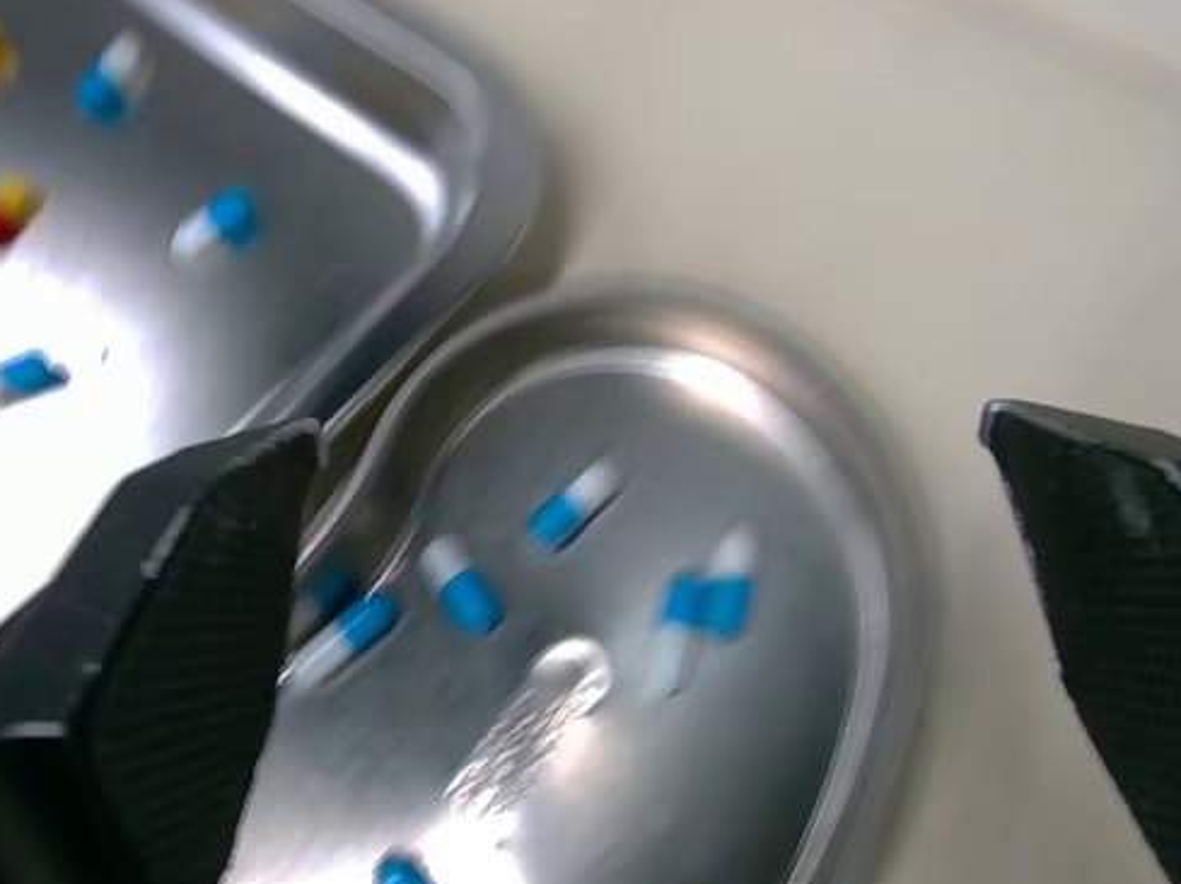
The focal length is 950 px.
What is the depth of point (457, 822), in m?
0.17
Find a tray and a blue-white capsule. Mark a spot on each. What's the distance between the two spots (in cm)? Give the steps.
Tray: pixel (573, 807), depth: about 16.5 cm
Blue-white capsule: pixel (464, 595), depth: about 17.9 cm
Gap across the image: about 4.0 cm
Depth gap = 17.9 - 16.5 = 1.4 cm
Straight-line distance = sqrt(gap across the image^2 + depth gap^2) = sqrt(4.0^2 + 1.4^2) = 4.2 cm
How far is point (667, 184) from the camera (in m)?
0.22
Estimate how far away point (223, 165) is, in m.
0.24
